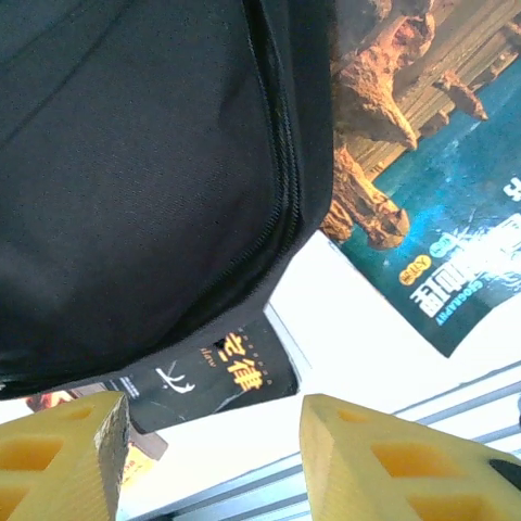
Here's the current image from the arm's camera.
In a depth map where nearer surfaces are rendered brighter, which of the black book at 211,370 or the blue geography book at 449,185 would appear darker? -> the black book
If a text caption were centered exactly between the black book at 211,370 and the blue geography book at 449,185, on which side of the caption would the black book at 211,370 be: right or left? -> left
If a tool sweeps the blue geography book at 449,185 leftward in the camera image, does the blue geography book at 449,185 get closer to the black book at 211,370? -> yes
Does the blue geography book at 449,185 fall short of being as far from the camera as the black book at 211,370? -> yes
